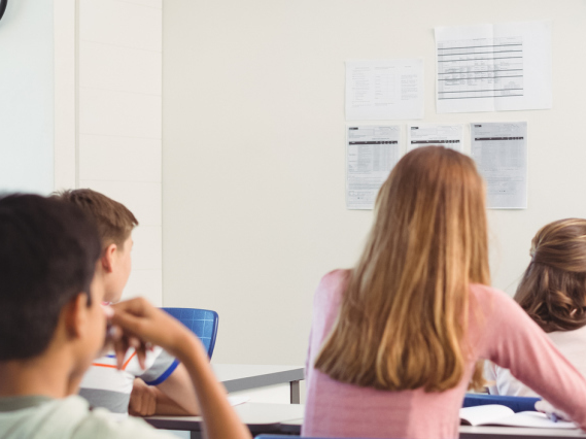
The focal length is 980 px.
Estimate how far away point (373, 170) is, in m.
3.973
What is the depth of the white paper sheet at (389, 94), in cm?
393.4
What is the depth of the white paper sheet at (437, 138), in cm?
387.9
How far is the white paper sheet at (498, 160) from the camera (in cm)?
379.9
